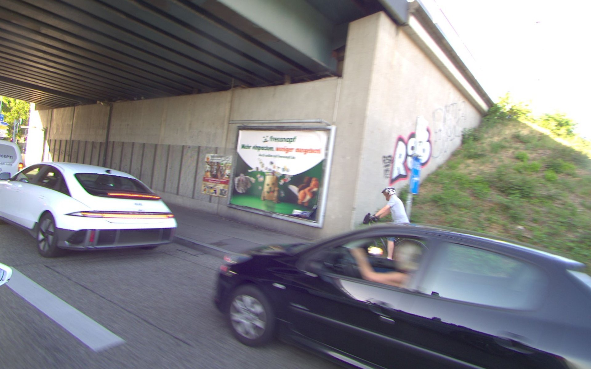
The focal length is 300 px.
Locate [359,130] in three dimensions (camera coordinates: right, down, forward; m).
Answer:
(1.66, -1.57, 7.99)

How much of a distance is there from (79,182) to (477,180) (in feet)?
34.7

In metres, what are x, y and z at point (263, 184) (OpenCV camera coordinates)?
(-1.08, -0.26, 9.73)

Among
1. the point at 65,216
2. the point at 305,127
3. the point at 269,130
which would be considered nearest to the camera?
the point at 65,216

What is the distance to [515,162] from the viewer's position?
431 inches

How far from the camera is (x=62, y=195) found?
4.92 meters

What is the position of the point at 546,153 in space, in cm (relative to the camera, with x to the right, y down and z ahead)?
(931, -142, 1132)

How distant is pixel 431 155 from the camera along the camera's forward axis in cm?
1124

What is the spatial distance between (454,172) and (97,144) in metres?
18.3

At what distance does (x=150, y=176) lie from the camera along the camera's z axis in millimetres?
13932

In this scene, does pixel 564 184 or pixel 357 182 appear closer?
pixel 357 182

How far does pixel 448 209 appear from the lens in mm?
8437

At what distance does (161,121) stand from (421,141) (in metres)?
11.2

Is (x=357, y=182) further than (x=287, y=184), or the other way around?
(x=287, y=184)

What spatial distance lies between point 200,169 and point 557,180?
1223cm

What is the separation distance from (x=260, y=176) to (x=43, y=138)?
22162 millimetres

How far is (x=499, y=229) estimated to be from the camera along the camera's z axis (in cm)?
794

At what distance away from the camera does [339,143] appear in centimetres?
835

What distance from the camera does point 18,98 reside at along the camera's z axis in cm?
2267

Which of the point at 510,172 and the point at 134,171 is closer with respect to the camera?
the point at 510,172

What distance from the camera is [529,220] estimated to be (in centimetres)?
817

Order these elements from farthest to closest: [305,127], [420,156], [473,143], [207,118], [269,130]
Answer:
[473,143]
[207,118]
[269,130]
[305,127]
[420,156]

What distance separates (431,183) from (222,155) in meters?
7.58
